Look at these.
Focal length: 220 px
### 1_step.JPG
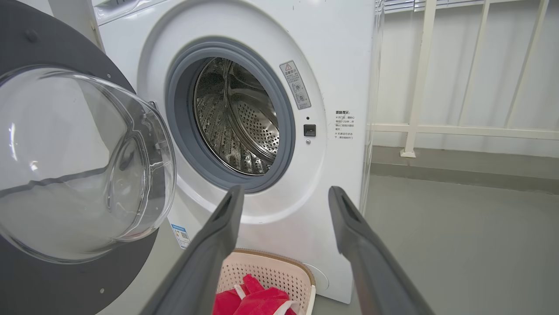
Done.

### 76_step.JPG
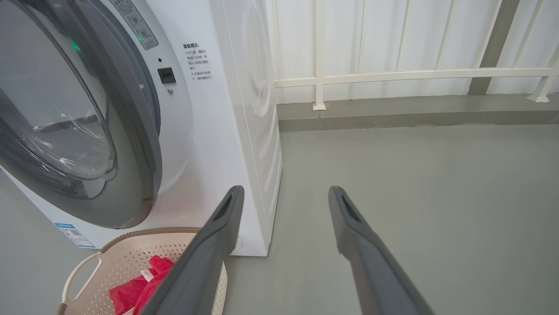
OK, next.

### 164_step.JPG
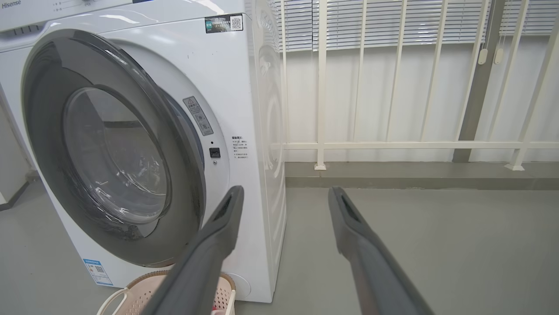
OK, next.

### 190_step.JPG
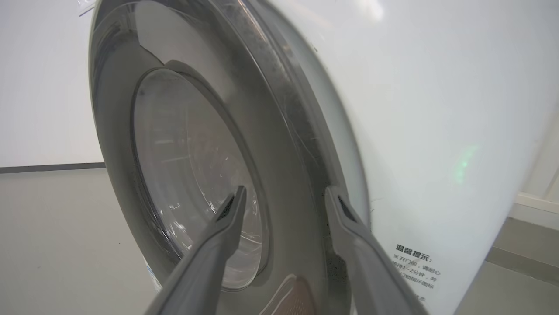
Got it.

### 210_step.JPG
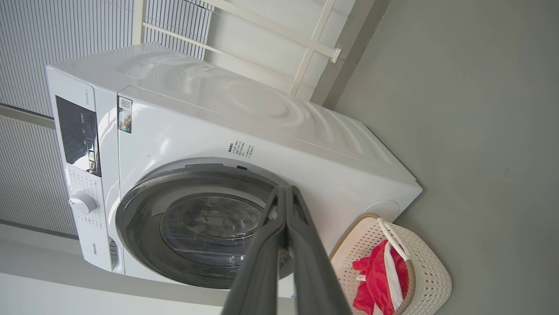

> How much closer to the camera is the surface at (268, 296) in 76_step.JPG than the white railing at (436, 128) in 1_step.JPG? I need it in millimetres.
527
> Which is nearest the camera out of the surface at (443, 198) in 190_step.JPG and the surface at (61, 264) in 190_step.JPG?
surface at (443, 198) in 190_step.JPG
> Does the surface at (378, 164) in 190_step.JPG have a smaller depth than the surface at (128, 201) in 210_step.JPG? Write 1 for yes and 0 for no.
1
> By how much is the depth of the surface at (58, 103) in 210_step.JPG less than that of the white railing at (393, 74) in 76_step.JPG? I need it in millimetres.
634
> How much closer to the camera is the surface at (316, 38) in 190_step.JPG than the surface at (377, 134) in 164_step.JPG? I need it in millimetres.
1120
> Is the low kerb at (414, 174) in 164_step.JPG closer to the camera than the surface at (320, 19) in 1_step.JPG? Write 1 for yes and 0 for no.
0
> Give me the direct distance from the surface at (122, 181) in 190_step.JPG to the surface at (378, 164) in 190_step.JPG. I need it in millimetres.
392
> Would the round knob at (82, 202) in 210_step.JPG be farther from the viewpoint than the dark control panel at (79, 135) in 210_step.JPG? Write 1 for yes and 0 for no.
1
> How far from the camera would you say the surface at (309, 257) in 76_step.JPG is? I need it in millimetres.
517
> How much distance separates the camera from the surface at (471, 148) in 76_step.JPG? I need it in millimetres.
798
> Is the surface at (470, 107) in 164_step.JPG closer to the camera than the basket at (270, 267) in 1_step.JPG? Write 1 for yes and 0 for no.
0
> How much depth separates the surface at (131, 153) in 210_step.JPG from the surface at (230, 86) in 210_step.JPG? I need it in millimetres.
167
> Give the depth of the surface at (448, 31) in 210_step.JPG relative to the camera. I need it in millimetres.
572
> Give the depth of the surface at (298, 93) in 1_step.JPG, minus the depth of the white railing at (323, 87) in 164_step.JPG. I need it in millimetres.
-727
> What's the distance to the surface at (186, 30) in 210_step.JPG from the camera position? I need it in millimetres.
1039
